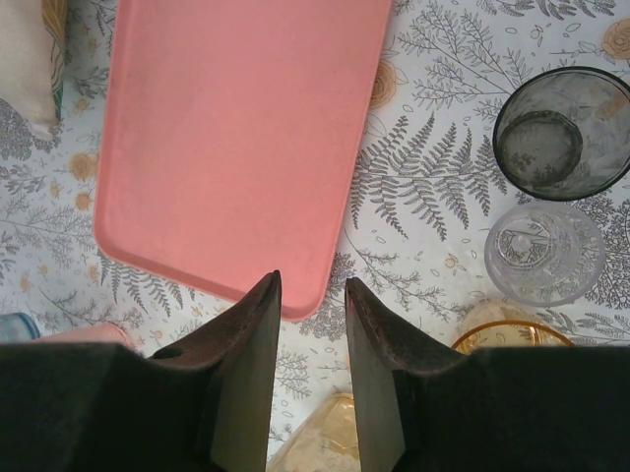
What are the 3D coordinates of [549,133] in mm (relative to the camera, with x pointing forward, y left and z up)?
(278, -169, 74)

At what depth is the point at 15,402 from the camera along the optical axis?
32mm

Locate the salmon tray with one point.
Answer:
(236,128)

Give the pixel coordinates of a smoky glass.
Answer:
[562, 133]

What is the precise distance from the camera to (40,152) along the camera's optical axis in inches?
17.63

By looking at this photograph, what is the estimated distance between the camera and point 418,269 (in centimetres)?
32.0

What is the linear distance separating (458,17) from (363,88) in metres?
0.09

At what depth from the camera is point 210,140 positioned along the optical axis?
368 mm

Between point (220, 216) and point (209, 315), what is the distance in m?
0.10

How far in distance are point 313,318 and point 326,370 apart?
0.05m

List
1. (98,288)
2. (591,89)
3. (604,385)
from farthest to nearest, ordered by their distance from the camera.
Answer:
(98,288)
(591,89)
(604,385)

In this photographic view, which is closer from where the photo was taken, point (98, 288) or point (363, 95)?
point (363, 95)

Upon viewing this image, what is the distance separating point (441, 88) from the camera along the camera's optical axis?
30.2 centimetres

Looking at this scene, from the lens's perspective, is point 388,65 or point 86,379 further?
point 388,65

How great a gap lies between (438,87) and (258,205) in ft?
0.60

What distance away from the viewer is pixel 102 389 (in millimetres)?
33

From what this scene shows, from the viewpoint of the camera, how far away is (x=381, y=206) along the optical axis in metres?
0.33

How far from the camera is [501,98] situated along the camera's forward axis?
0.947 feet

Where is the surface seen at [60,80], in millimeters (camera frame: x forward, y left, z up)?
(363, 243, 146)
